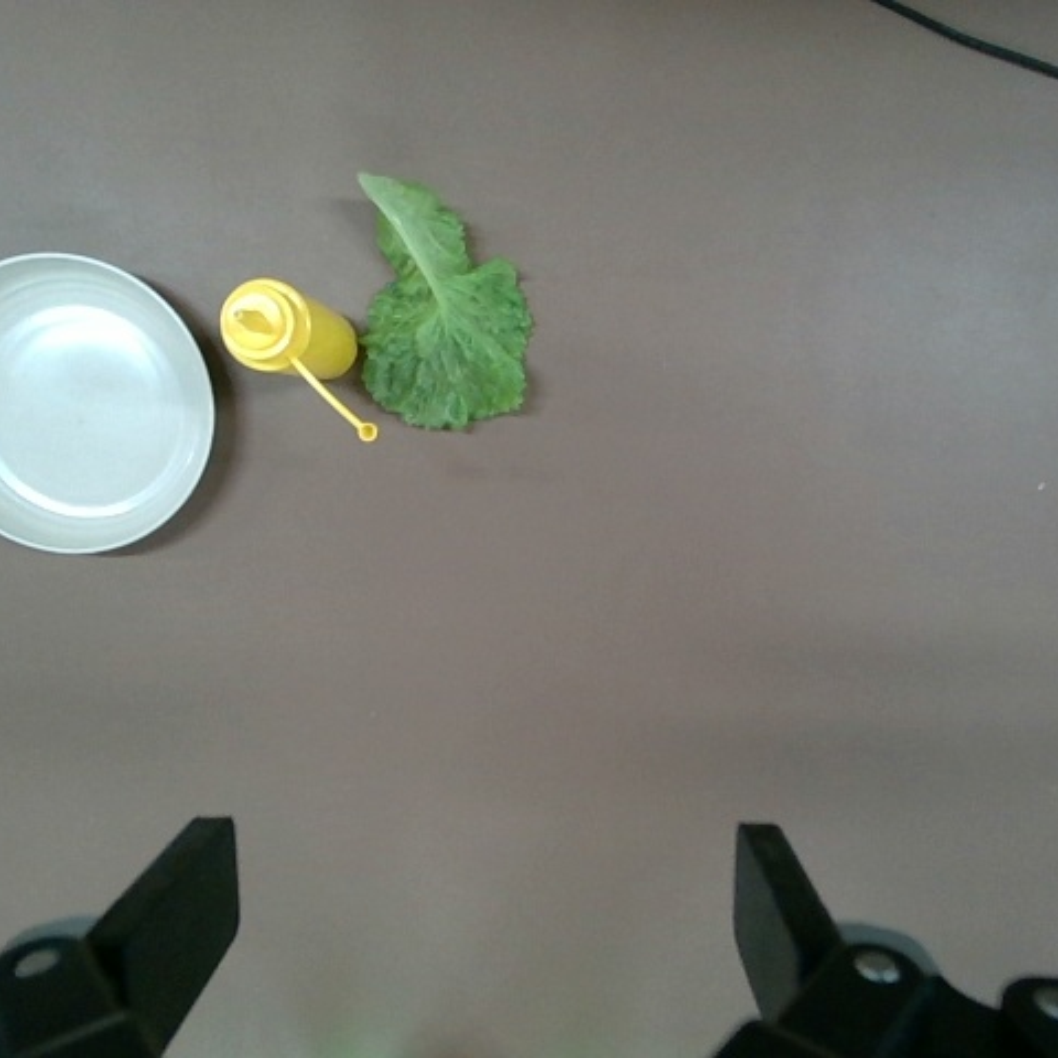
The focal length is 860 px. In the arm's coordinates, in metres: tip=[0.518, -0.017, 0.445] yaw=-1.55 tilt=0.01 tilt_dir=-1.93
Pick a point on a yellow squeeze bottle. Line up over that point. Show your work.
Yellow squeeze bottle: at (276, 329)
Going straight down, the gripper lands at: (520, 540)
Offset right in the picture ~ -0.121 m
Offset up in the picture ~ 0.133 m
Picture right, in the arm's axes = (cos(yaw), sin(yaw)) = (cos(-1.55), sin(-1.55)) = (0.021, -1.000)
Picture up, in the arm's axes = (-sin(yaw), cos(yaw)) = (1.000, 0.021)
Move = offset right * picture right + offset up * picture up = -0.121 * (0.021, -1.000) + 0.133 * (1.000, 0.021) = (0.130, 0.124) m
New position = tip + move = (0.518, -0.017) + (0.130, 0.124) = (0.648, 0.107) m
Distance to move = sqrt(0.130**2 + 0.124**2) = 0.180 m
Lined up before moving (within 0.02 m)? 0.180 >= 0.02, so no
